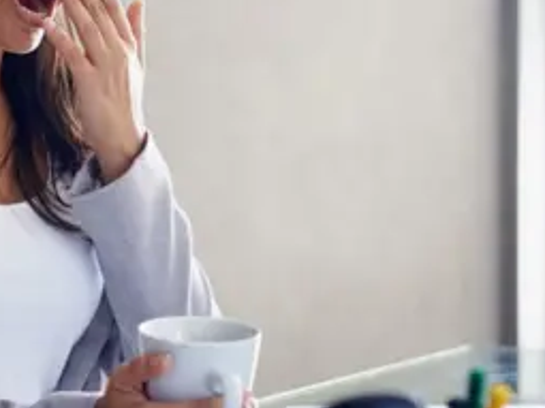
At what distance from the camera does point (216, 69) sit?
91.6 inches

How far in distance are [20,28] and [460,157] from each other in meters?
1.37

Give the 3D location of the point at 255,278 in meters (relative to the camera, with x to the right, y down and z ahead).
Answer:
(-0.03, 0.12, 2.43)

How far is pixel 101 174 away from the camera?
1.47 m

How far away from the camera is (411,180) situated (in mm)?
2597

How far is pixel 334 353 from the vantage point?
2.56 metres

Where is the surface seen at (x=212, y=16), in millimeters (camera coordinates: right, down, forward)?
(-89, -281, 2304)

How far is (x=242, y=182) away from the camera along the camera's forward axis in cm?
238

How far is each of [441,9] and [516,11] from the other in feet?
0.41

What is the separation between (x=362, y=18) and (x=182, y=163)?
0.42 metres

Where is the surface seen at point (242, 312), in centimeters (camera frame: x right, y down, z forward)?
(-5, 17, 241)

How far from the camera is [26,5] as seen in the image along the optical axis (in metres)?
1.38

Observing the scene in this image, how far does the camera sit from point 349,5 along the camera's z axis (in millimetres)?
2480

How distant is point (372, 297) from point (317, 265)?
139 millimetres

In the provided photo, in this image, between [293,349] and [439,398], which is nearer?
[439,398]

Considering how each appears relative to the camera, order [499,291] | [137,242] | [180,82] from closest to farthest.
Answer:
[137,242] < [180,82] < [499,291]

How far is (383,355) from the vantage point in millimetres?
2620

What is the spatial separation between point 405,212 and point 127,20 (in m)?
1.25

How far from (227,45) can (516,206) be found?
2.04 ft

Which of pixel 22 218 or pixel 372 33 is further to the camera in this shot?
pixel 372 33

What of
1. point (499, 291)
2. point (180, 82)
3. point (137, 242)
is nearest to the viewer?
point (137, 242)

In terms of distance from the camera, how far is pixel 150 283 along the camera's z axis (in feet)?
4.62

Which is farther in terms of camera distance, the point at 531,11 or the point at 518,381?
the point at 531,11
